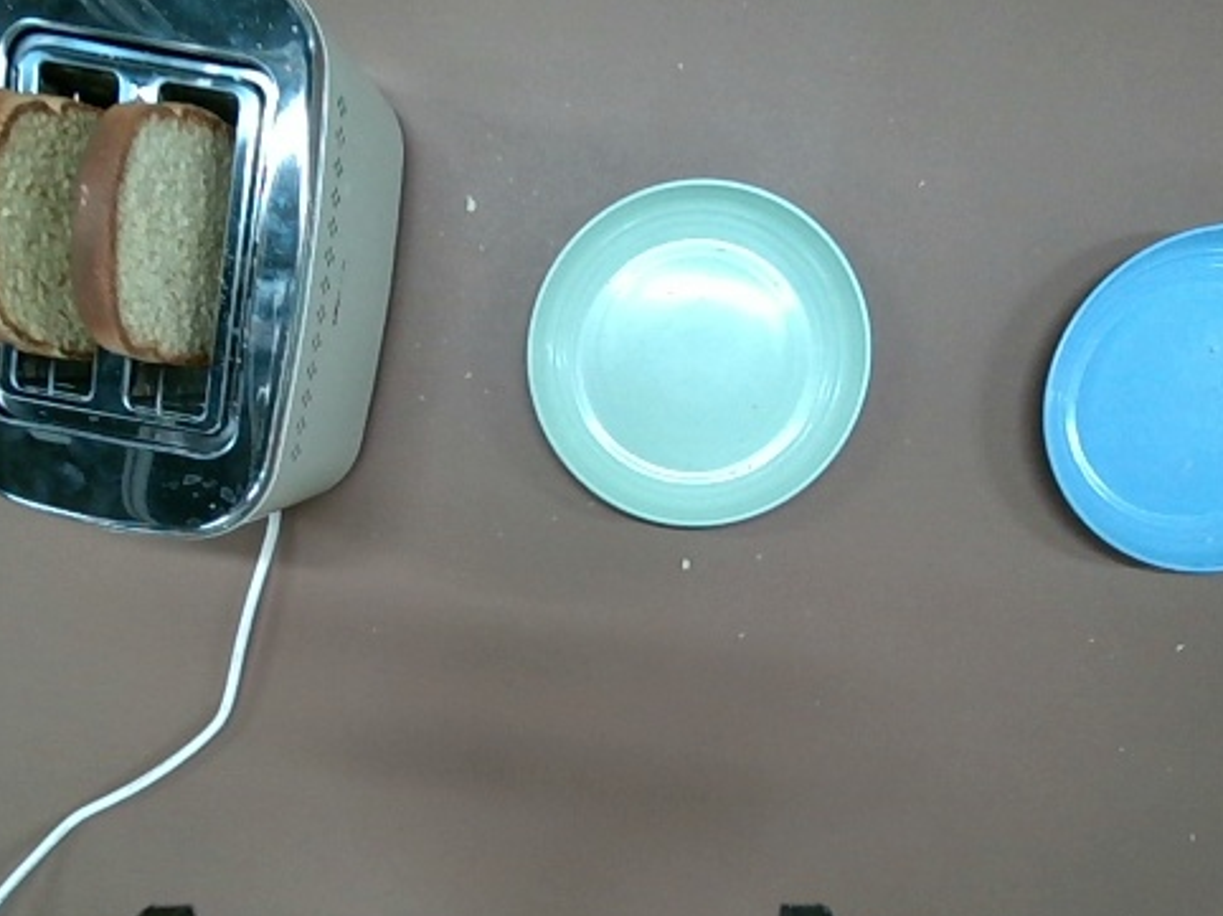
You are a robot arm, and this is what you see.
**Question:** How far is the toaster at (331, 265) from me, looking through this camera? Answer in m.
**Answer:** 0.459 metres

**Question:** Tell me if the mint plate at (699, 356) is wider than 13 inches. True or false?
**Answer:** false

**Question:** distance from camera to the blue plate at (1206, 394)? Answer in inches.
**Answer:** 22.4 inches

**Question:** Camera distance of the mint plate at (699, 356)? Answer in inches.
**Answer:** 23.0 inches

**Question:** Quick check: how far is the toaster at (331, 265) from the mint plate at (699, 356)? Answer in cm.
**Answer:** 22.9 centimetres

